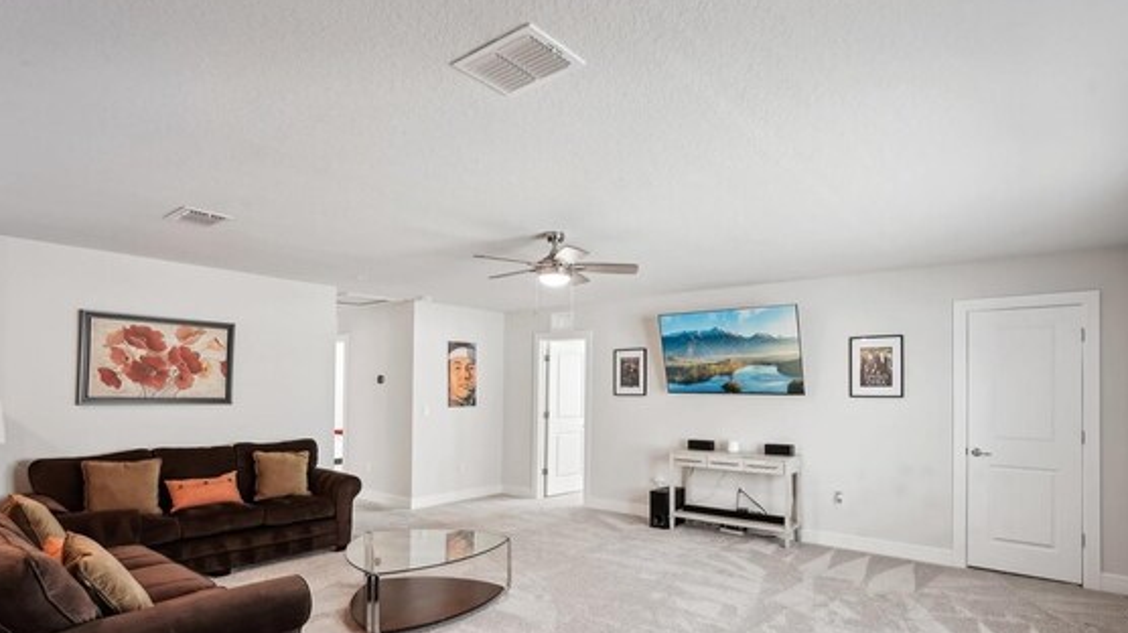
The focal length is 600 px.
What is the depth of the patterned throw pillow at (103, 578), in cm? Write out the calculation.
Edges: (67, 533), (142, 610)
Actual size ~ 38.0 cm
Apparent size = sqrt((142 - 67)**2 + (610 - 533)**2) = 107 px
Distance from the camera = focal length * actual size / apparent size = 600 * 38.0 / 107 = 213.1 cm
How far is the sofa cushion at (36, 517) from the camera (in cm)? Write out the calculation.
Edges: (14, 494), (61, 541)
Actual size ~ 33.2 cm
Apparent size = sqrt((61 - 14)**2 + (541 - 494)**2) = 66 px
Distance from the camera = focal length * actual size / apparent size = 600 * 33.2 / 66 = 301.8 cm
